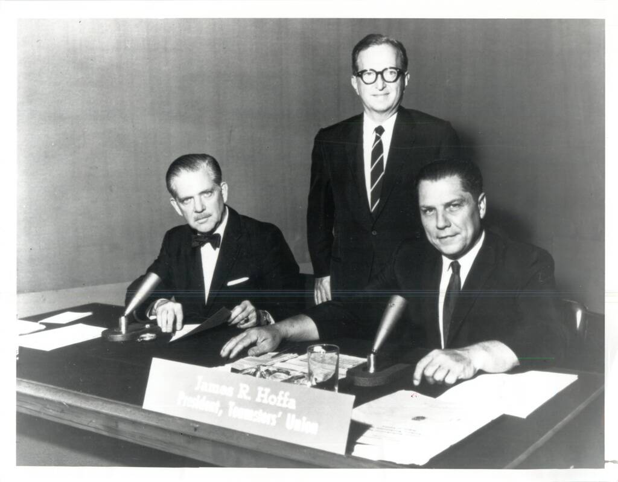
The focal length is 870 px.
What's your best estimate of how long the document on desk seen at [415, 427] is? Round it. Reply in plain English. Best guess, 1 ft.
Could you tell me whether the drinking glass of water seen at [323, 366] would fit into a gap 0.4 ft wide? Yes
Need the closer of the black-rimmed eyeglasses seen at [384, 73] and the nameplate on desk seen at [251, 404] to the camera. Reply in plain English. The nameplate on desk is closest.
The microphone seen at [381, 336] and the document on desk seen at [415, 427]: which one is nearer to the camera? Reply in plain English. the document on desk
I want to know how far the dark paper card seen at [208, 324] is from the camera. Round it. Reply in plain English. Close to 8 ft.
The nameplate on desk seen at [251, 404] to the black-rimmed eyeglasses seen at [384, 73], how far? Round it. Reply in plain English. Around 4 ft.
